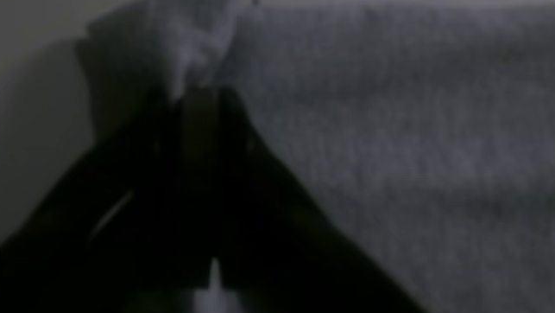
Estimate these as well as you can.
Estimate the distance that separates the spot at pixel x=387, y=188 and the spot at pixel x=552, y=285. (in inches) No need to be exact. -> 2
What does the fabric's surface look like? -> Soft, finely mottled weave
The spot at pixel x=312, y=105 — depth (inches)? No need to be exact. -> 5
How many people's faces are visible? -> None
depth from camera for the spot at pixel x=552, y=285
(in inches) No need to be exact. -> 6
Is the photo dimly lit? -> Yes, the photo is quite dark.
